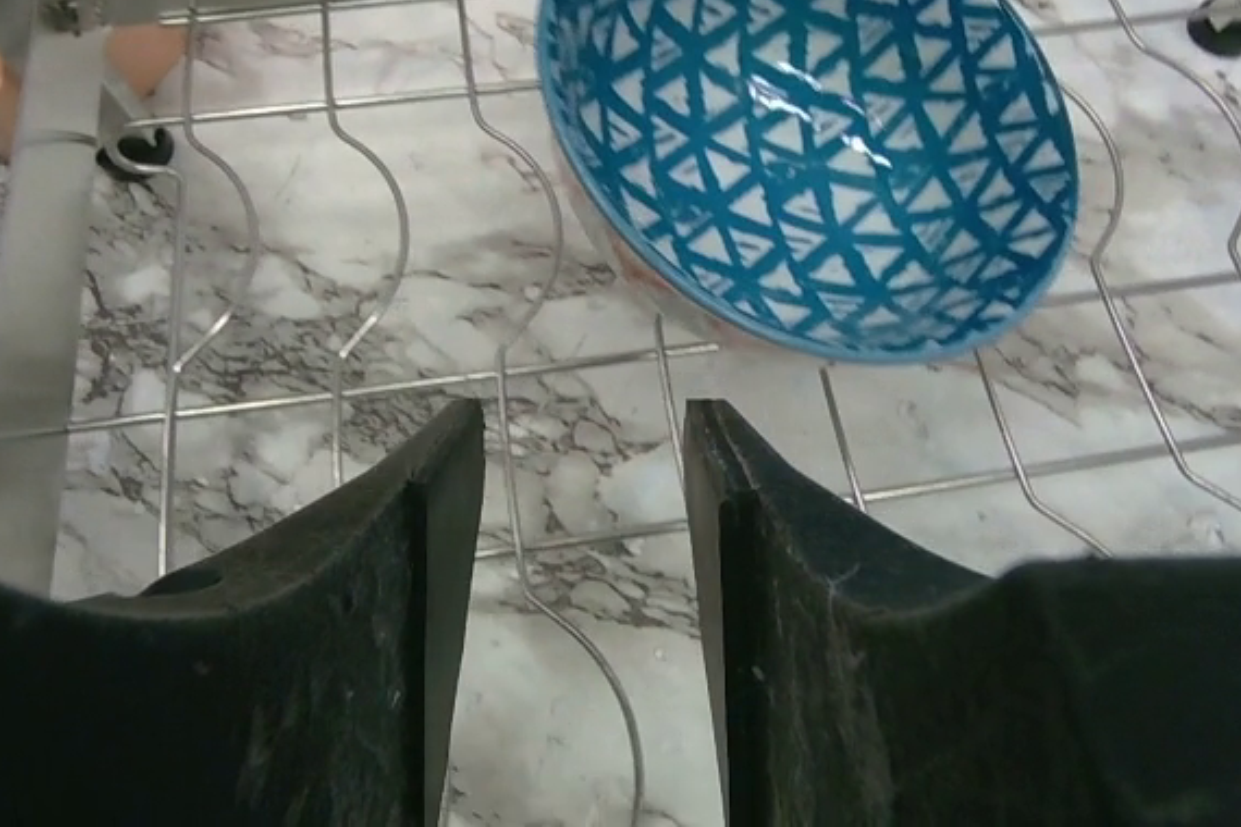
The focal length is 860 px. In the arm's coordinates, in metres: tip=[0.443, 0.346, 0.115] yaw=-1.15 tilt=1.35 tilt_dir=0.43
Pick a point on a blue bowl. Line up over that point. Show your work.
Blue bowl: pixel (806, 114)
Spot straight below the gripper: (597, 531)
Gap right in the image ≈ 0.054 m
Gap up in the image ≈ 0.092 m
Image right, in the arm's axes = (cos(yaw), sin(yaw)) = (cos(-1.15), sin(-1.15)) = (0.408, -0.913)
Image up, in the arm's axes = (-sin(yaw), cos(yaw)) = (0.913, 0.408)
Move = gap right × image right + gap up × image up = 0.054 × (0.408, -0.913) + 0.092 × (0.913, 0.408) = (0.106, -0.012) m
Goal = tip + move = (0.443, 0.346) + (0.106, -0.012) = (0.549, 0.334) m
Distance to move = √(0.106² + (-0.012)²) = 0.107 m
Lined up before the move (within 0.02 m)? 0.107 ≥ 0.02, so no
